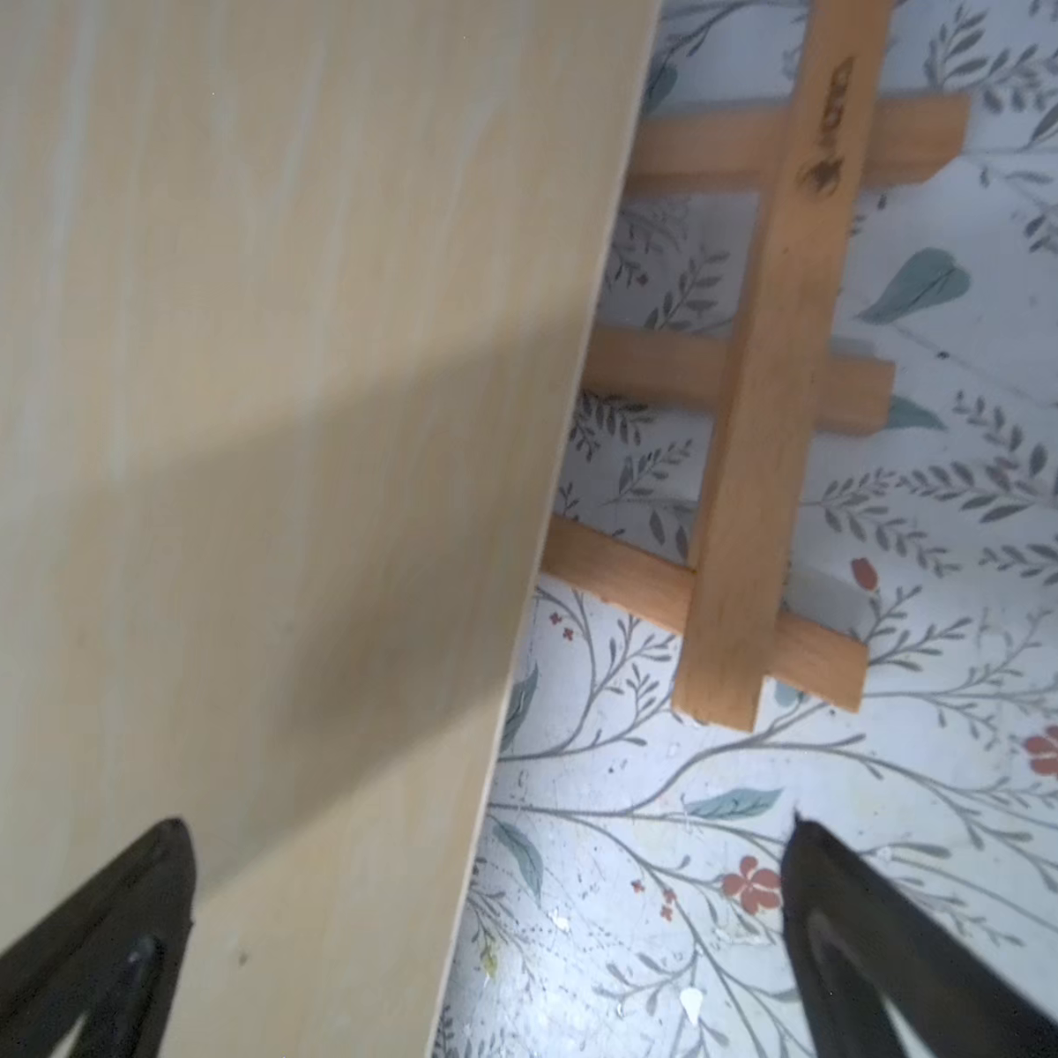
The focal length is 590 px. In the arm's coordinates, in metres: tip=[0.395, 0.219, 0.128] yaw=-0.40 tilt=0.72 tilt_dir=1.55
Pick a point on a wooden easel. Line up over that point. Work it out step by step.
Wooden easel: pixel (840, 141)
Going straight down, the gripper lands at: (603, 747)
Gap right in the picture ≈ 0.077 m
Gap up in the picture ≈ 0.159 m
Picture right, in the arm's axes = (cos(yaw), sin(yaw)) = (cos(-0.40), sin(-0.40)) = (0.921, -0.389)
Picture up, in the arm's axes = (-sin(yaw), cos(yaw)) = (0.389, 0.921)
Move = gap right × picture right + gap up × picture up = 0.077 × (0.921, -0.389) + 0.159 × (0.389, 0.921) = (0.133, 0.116) m
New position = tip + move = (0.395, 0.219) + (0.133, 0.116) = (0.528, 0.335) m
Distance to move = √(0.133² + 0.116²) = 0.176 m
Already lined up (within 0.02 m)? 0.176 ≥ 0.02, so no
